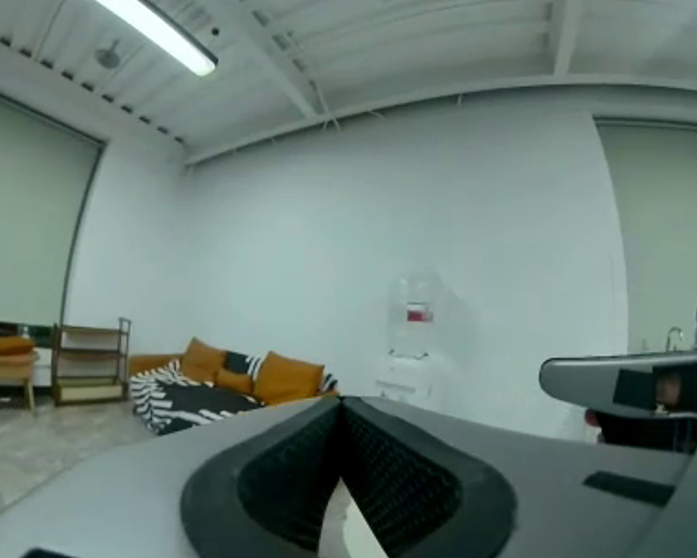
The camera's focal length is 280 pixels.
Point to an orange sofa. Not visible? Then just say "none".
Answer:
column 235, row 379
